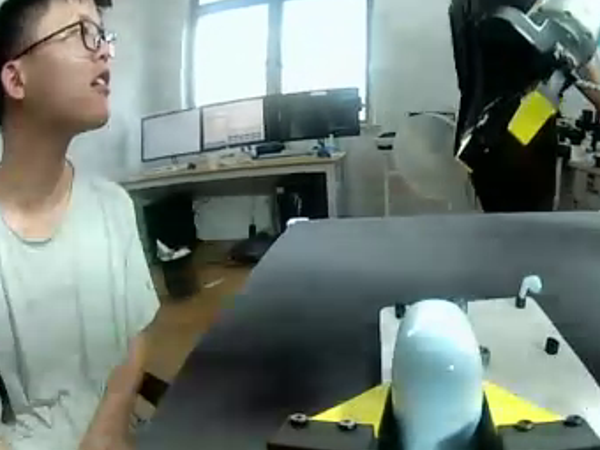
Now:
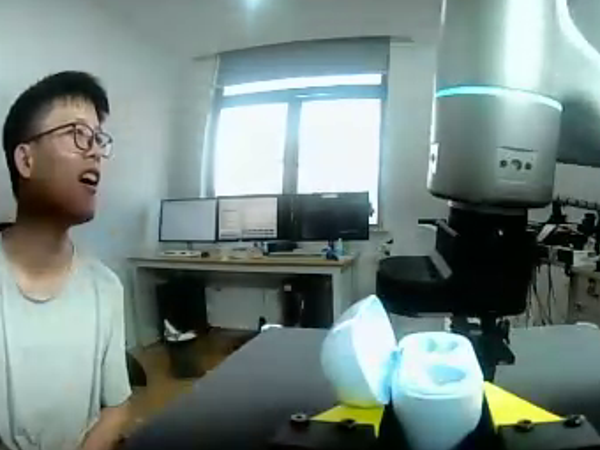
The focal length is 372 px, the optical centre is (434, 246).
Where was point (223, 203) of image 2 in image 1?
[206, 112]
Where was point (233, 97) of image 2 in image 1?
[211, 5]
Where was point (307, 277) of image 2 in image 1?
[300, 177]
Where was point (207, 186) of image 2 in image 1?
[188, 97]
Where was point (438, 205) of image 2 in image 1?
[428, 98]
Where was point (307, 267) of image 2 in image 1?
[299, 166]
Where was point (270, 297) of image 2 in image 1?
[261, 202]
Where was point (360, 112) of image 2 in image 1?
[346, 7]
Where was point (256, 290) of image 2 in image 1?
[246, 196]
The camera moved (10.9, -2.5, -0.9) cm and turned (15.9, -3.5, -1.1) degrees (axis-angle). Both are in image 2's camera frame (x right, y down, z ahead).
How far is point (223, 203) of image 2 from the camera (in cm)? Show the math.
Same point in image 1: (206, 112)
Lens distortion: too large to triangulate
Depth by eye ≈ 233.8 cm
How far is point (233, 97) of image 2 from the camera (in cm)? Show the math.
Same point in image 1: (211, 5)
Lens distortion: too large to triangulate
Depth by eye ≈ 276.5 cm
